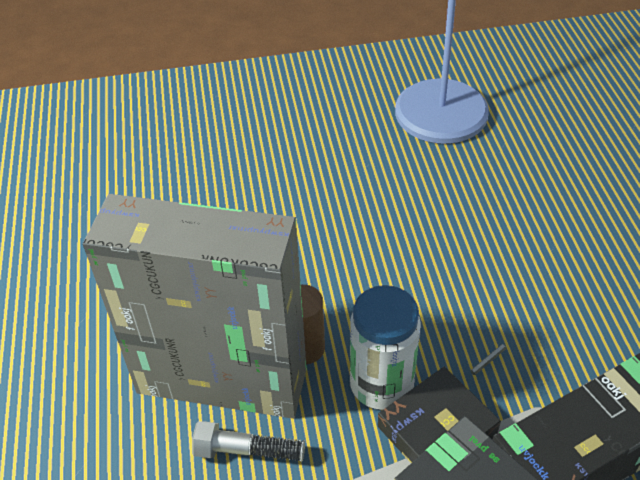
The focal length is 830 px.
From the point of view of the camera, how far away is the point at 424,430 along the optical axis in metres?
0.755

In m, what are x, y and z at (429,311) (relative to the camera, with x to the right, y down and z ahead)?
(0.116, 0.076, 0.879)

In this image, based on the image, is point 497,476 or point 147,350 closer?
point 497,476

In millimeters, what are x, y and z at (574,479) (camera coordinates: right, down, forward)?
(206, 194, 668)

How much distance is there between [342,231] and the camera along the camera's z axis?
959mm

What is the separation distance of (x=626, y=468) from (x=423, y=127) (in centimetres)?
49.3

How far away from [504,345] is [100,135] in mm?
587

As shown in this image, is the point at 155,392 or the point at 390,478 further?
the point at 155,392

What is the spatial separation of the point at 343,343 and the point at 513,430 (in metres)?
0.216

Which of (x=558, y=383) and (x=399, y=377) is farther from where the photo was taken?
(x=558, y=383)

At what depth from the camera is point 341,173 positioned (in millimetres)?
1024

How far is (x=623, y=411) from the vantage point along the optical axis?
27.87 inches

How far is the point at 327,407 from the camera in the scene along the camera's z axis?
80.6cm

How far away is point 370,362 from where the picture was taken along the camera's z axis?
2.431 ft

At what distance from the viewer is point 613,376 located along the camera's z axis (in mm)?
731

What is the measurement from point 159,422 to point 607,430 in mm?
411

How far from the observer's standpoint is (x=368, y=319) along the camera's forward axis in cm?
72.2

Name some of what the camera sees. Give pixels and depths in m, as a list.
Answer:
- jar (383, 345): 0.723 m
